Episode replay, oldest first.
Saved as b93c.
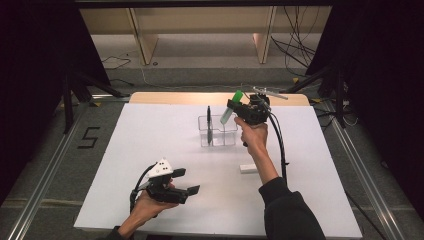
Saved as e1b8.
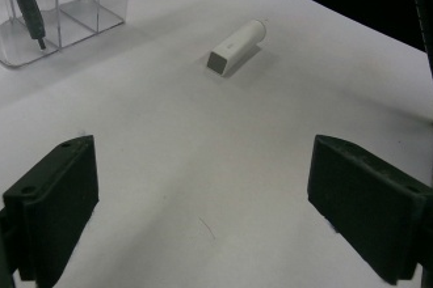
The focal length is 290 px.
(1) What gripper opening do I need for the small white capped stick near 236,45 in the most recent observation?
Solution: Around 2.4cm across.
